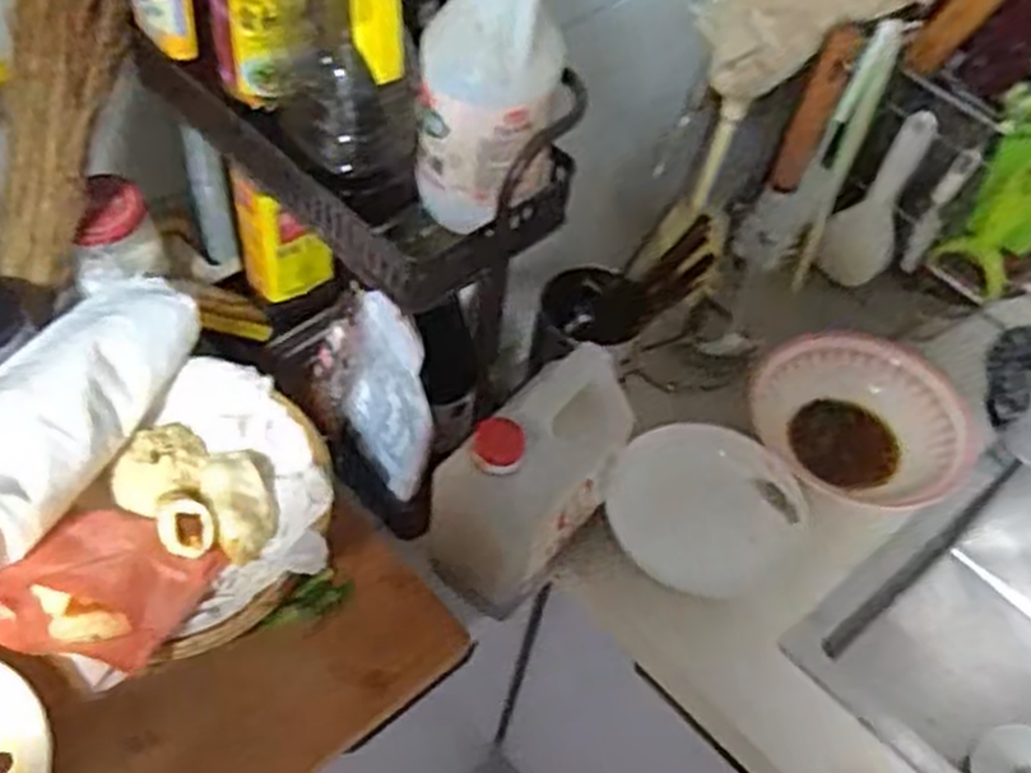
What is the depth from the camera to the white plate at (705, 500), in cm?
92.3
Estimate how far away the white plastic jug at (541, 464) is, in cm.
78.8
